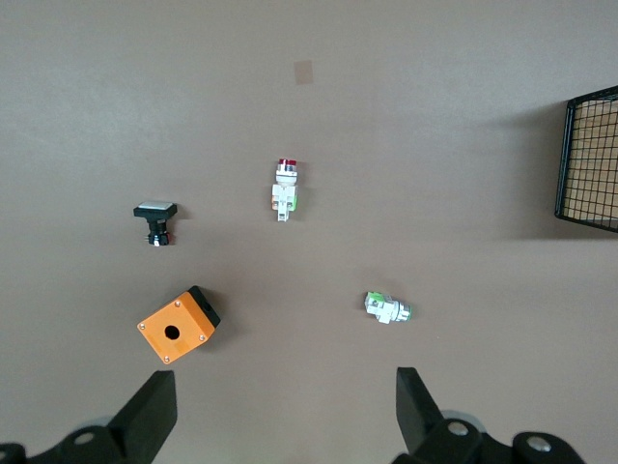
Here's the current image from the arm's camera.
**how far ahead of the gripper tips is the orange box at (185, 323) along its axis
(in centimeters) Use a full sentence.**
Measured along the approach axis, the fingertips are short of the orange box by 34.5 cm.

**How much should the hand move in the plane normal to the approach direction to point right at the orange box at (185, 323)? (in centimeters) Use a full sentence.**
To center the orange box at (185, 323) on the tool axis, the gripper moves 16.5 cm left and 8.9 cm down.

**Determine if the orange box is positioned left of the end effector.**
Yes.

